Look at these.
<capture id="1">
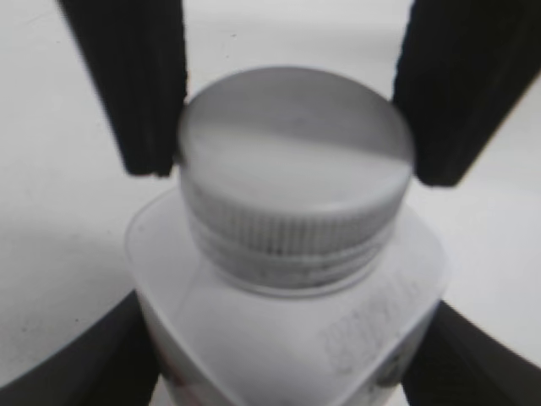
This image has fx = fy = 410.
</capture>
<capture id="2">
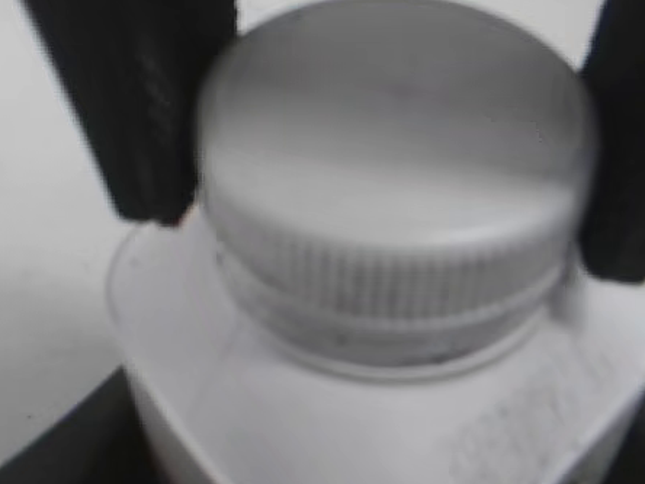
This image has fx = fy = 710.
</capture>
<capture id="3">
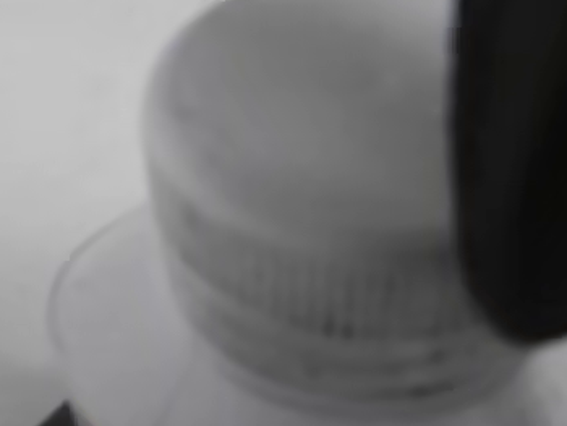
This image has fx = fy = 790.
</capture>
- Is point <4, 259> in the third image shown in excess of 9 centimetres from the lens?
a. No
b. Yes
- b.
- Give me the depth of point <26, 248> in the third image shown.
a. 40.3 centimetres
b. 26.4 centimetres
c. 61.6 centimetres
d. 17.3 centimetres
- d.
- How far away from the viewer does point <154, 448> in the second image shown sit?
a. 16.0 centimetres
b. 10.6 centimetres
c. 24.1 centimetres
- b.
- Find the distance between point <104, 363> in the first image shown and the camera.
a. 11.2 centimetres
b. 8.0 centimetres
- b.
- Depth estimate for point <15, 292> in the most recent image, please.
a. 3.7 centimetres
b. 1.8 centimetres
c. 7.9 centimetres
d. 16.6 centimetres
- d.
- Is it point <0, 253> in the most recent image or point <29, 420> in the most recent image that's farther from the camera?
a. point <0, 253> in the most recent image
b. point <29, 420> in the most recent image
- a.
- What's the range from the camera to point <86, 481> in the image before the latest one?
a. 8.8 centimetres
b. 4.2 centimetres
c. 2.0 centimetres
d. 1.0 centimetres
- a.
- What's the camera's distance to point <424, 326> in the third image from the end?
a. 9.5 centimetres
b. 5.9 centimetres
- a.
